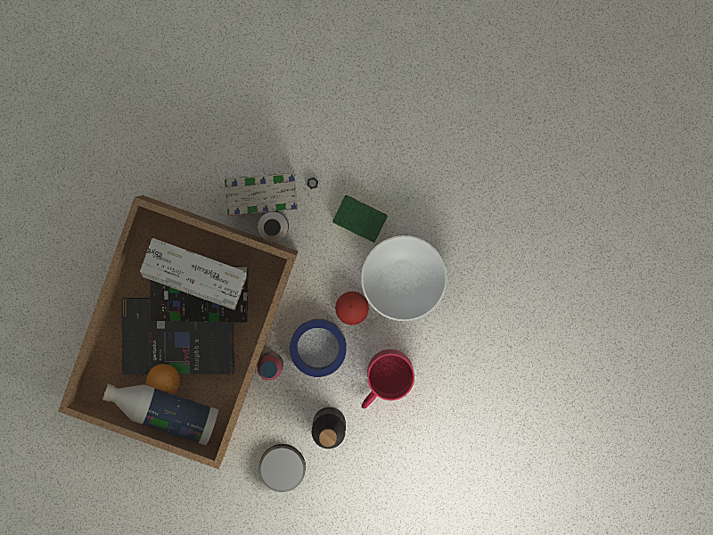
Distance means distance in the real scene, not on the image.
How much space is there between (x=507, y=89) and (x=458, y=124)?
0.357 feet

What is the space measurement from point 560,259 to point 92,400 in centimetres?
89.1

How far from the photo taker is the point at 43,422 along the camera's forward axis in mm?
4384

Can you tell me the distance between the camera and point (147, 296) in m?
4.371

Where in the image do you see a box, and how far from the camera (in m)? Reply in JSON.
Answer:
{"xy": [193, 274], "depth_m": 4.172}

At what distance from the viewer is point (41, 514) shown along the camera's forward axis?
172.94 inches

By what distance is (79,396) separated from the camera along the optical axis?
4.379 m

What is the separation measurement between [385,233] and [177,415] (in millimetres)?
506

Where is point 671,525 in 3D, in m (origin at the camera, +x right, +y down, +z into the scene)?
(0.576, 0.472, 4.394)

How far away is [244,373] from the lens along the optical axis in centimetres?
437.7

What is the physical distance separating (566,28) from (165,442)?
1038mm

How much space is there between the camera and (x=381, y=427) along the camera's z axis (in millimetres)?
4385

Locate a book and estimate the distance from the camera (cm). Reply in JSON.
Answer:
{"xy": [173, 342], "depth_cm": 435.2}

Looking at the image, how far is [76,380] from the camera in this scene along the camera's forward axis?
4212 millimetres

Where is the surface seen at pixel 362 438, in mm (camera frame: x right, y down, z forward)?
(11, 312, 4386)

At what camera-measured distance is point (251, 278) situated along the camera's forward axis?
4369 millimetres
